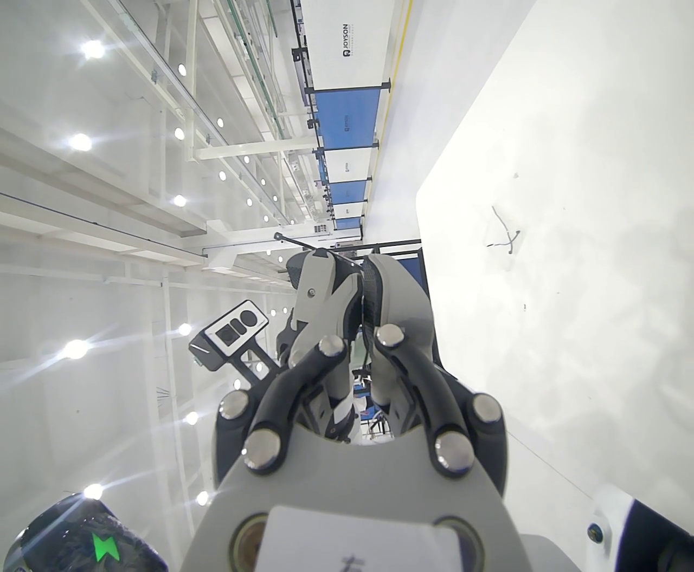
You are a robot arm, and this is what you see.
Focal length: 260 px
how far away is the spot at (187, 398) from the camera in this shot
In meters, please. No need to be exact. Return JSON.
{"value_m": 4.06}
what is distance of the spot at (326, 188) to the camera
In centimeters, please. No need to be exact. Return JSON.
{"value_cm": 581}
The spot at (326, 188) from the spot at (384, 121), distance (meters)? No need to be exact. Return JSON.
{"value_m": 2.18}
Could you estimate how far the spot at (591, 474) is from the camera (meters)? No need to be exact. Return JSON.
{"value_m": 0.30}
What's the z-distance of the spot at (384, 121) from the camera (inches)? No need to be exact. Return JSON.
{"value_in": 156}
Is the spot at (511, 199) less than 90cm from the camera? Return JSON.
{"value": true}
